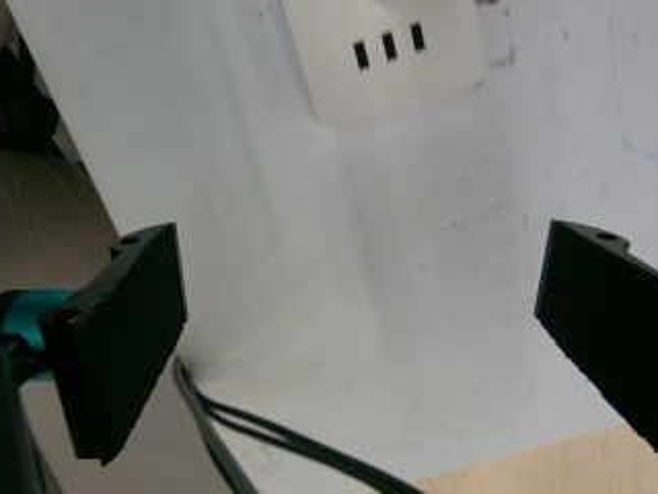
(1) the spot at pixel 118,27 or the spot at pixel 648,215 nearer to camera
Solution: spot at pixel 118,27
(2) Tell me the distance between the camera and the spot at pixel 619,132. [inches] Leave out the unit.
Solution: 10.4
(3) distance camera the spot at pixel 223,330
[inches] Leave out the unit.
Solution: 11.3
